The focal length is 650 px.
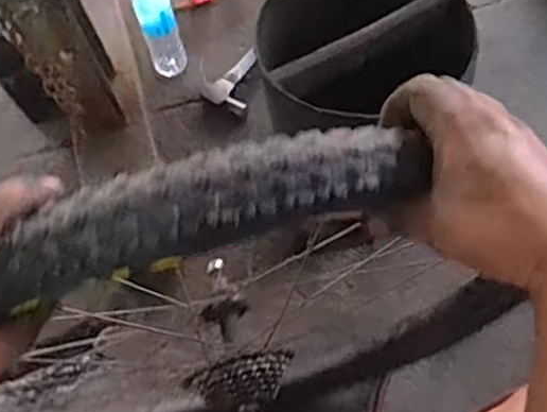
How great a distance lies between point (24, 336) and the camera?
0.378 metres

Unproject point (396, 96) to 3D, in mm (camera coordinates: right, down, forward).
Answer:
(74, -66, 389)

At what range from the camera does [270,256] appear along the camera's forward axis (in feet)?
3.391

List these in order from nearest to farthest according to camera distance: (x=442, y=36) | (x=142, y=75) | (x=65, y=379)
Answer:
(x=442, y=36)
(x=65, y=379)
(x=142, y=75)

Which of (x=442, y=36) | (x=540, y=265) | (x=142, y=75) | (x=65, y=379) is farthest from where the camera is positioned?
(x=142, y=75)

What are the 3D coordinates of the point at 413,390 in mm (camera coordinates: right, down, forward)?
(205, 268, 942)

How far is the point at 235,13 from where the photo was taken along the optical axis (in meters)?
1.313

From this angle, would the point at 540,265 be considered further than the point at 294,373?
No

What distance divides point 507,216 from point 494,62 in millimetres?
898

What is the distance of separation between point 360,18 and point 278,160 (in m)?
0.625

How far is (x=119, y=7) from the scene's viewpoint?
1284 mm

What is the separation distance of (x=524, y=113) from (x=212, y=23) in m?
0.621

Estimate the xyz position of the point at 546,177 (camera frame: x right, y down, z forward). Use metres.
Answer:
(0.140, -0.014, 0.325)

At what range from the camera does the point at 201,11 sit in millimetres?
1305

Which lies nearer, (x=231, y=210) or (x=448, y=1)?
(x=231, y=210)

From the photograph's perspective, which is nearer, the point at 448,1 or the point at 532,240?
the point at 532,240

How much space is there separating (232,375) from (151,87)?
2.441 feet

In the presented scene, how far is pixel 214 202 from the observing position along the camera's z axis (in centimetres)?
33.7

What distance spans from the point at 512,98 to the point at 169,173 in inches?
36.45

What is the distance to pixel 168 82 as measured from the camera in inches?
48.67

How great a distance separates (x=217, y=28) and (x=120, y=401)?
2.359ft

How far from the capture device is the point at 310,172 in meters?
0.345

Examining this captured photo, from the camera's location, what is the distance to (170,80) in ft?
4.058
